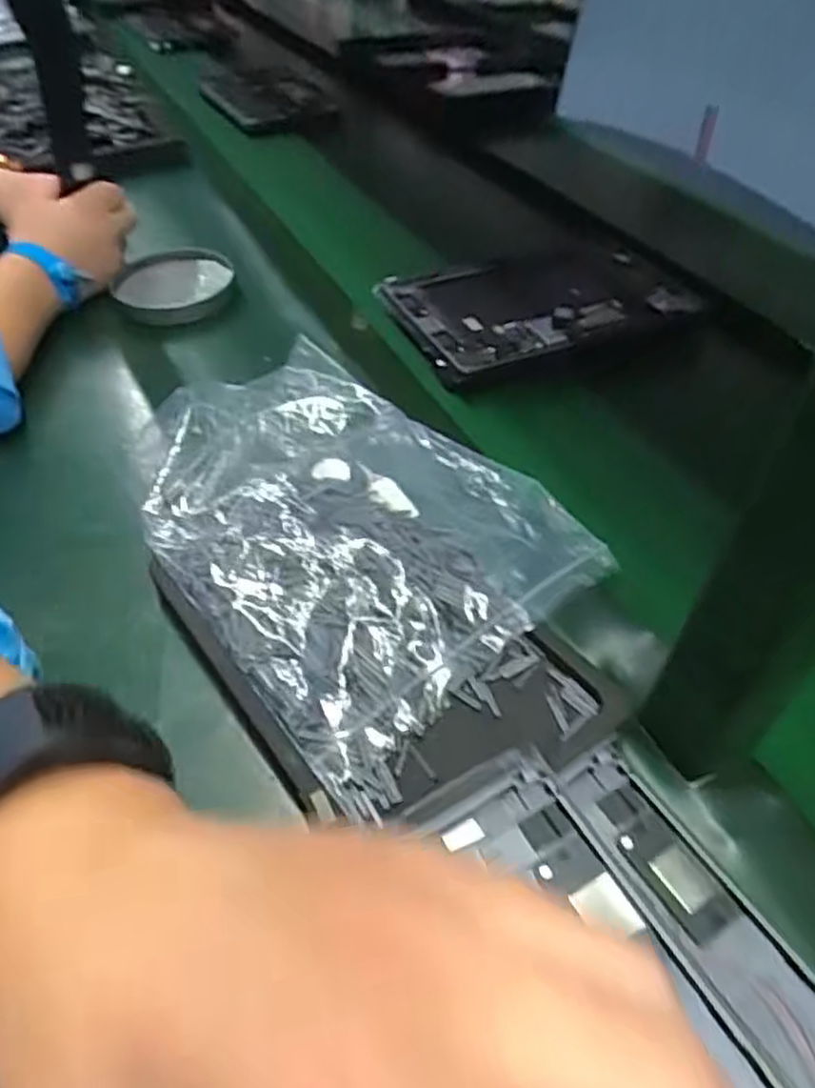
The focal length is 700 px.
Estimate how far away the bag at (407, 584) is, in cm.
44.2
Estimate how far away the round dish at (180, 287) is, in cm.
67.5
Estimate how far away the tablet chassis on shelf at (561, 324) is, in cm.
63.4
